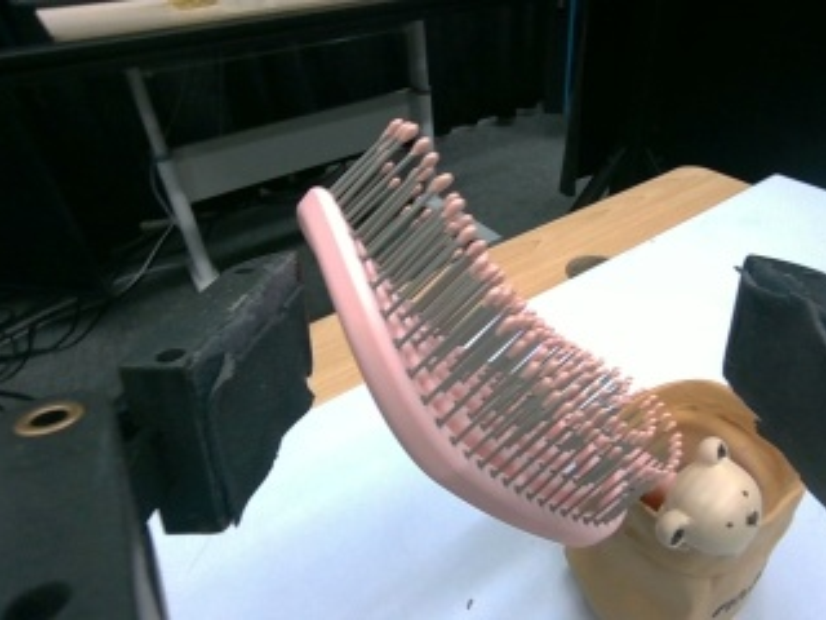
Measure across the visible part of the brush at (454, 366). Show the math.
True size ≈ 3.4 cm
Opposite edges: (389, 425), (526, 303)
Size in the image = √((526 − 389)² + (425 − 303)²) = 183 px
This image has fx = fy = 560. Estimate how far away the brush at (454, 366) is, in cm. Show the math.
Depth = focal length × true size / size in the image = 560 × 3.4 / 183 = 10.4 cm
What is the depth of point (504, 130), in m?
2.439
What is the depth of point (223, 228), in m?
1.833
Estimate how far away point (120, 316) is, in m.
1.493
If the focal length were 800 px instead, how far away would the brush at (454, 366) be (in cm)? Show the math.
Depth = focal length × true size / size in the image = 800 × 3.4 / 183 = 14.9 cm
